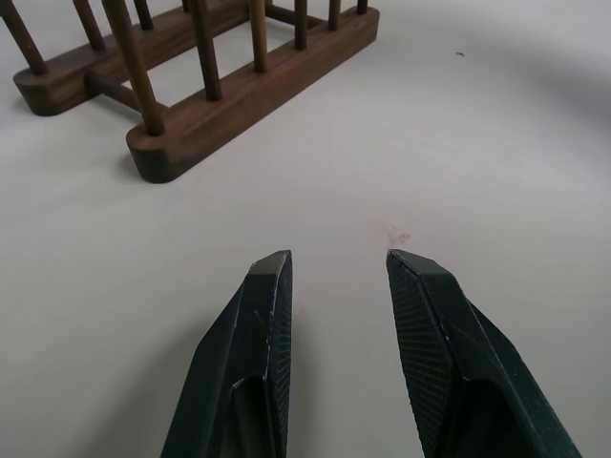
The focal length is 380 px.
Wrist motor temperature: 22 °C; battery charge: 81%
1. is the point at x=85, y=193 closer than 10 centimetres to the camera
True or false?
false
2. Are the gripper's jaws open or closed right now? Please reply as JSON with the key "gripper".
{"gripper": "open"}
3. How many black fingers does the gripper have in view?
Two fingers
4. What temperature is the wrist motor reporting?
The wrist motor is reporting 22 °C.
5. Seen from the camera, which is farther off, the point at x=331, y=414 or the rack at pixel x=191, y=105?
the rack at pixel x=191, y=105
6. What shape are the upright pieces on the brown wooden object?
Thin, round rods
